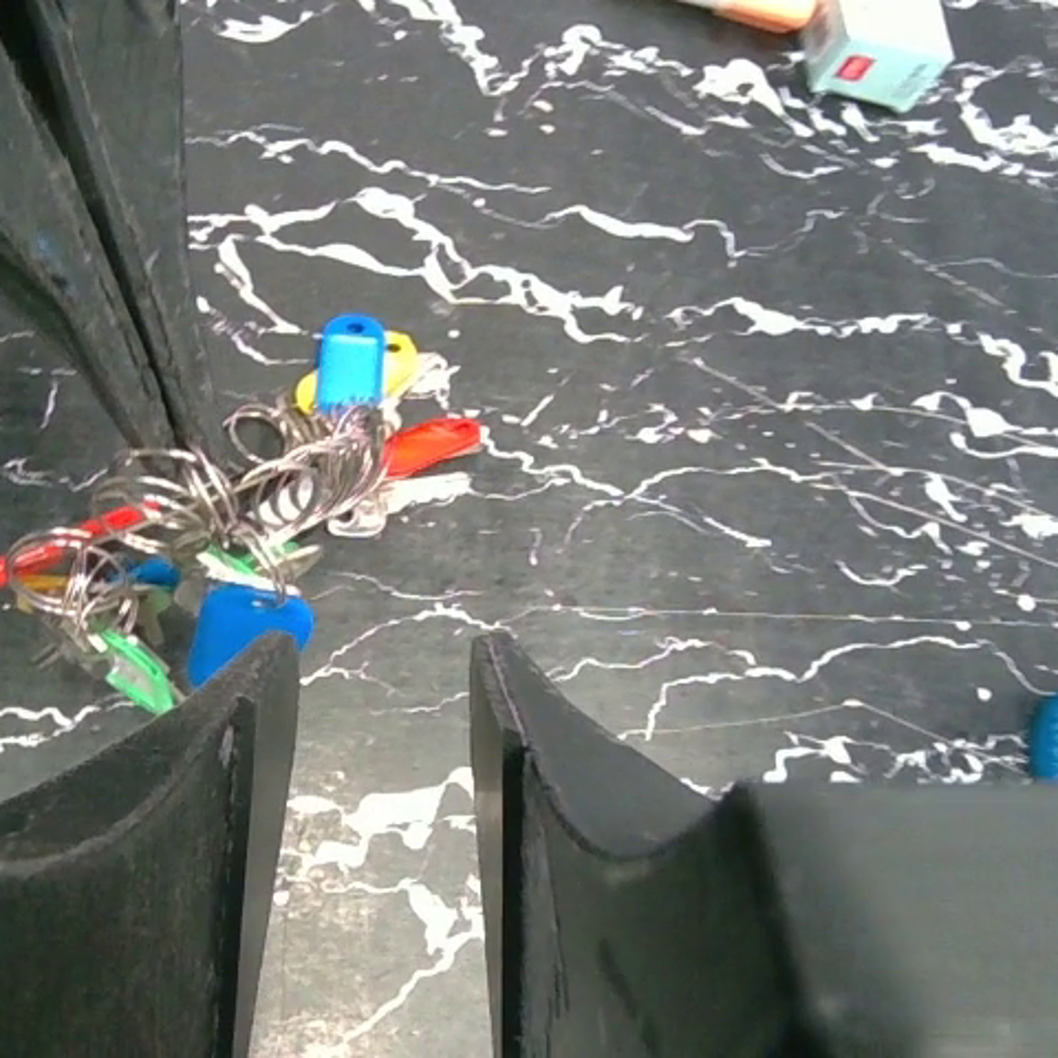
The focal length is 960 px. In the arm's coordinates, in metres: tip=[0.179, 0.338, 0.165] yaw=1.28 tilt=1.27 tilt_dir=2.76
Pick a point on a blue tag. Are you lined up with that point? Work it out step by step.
Blue tag: pixel (254, 605)
Spot straight below the gripper: (261, 782)
Gap right in the image ≈ -0.016 m
Gap up in the image ≈ 0.018 m
Image right, in the arm's axes = (cos(yaw), sin(yaw)) = (cos(1.28), sin(1.28)) = (0.287, 0.958)
Image up, in the arm's axes = (-sin(yaw), cos(yaw)) = (-0.958, 0.287)
Move = gap right × image right + gap up × image up = -0.016 × (0.287, 0.958) + 0.018 × (-0.958, 0.287) = (-0.022, -0.010) m
Goal = tip + move = (0.179, 0.338) + (-0.022, -0.010) = (0.157, 0.328) m
Length of the move = √((-0.022)² + (-0.010)²) = 0.024 m
Lined up (within 0.02 m)? 0.024 ≥ 0.02, so no
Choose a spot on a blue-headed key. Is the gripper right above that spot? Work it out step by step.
Blue-headed key: pixel (353, 347)
Spot straight below the gripper: (261, 782)
Gap right in the image ≈ 0.014 m
Gap up in the image ≈ 0.120 m
Image right, in the arm's axes = (cos(yaw), sin(yaw)) = (cos(1.28), sin(1.28)) = (0.287, 0.958)
Image up, in the arm's axes = (-sin(yaw), cos(yaw)) = (-0.958, 0.287)
Move = gap right × image right + gap up × image up = 0.014 × (0.287, 0.958) + 0.120 × (-0.958, 0.287) = (-0.111, 0.048) m
Goal = tip + move = (0.179, 0.338) + (-0.111, 0.048) = (0.068, 0.386) m
Length of the move = √((-0.111)² + 0.048²) = 0.121 m
Lined up (within 0.02 m)? 0.121 ≥ 0.02, so no
